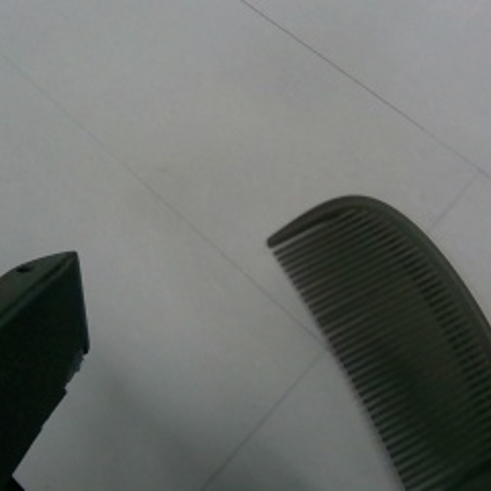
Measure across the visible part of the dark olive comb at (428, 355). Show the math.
True size ≈ 5.4 cm
Edges: (356, 396), (488, 322)
Size in the image = √((488 - 356)² + (396 - 322)²) = 151 px
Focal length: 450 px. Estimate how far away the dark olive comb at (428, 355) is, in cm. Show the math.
Distance from the camera = focal length · true size / size in the image = 450 · 5.4 / 151 = 16.1 cm
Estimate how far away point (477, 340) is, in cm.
15.5
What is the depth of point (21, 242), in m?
0.18
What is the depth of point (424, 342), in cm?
15.7
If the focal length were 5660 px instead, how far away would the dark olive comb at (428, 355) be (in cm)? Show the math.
Distance from the camera = focal length · true size / size in the image = 5660 · 5.4 / 151 = 202.4 cm
